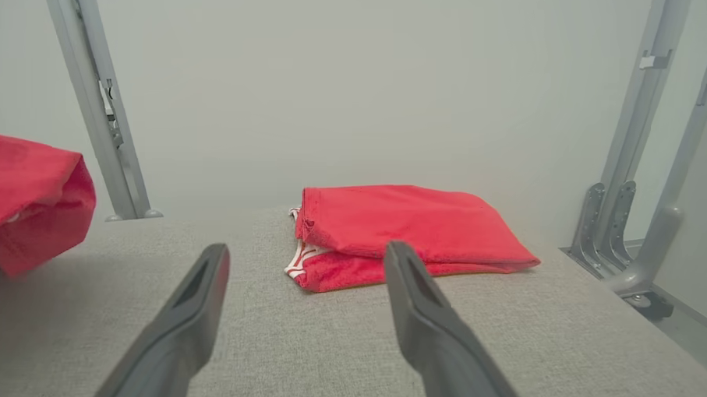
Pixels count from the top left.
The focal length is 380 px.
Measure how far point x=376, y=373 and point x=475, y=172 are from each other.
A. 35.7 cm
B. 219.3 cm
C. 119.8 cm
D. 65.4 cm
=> D
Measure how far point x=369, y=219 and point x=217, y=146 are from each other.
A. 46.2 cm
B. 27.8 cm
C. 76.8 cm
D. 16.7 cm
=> A
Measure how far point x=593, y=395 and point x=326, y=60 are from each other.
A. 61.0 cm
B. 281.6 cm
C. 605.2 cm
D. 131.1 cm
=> A
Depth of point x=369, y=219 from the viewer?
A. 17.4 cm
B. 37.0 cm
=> B
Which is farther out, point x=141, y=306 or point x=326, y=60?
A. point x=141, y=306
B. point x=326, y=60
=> B
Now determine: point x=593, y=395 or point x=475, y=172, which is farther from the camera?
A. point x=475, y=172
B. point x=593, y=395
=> A
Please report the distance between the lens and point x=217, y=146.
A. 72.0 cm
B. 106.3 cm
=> A
